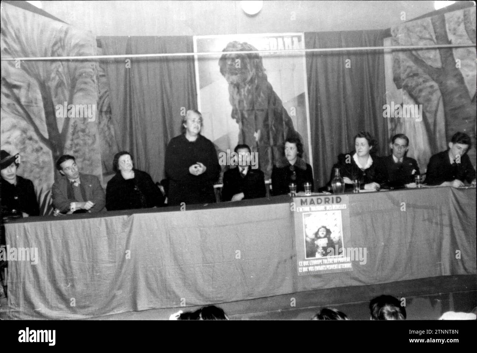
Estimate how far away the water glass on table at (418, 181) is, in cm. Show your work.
Opposite edges: (418, 173), (419, 188)
Actual size: about 10.2 cm
Size in pixels = sqrt((419 - 418)^2 + (188 - 173)^2) = 15 px
Focal length: about 460 px
Depth = focal length * actual size / size in pixels = 460 * 10.2 / 15 = 312.8 cm
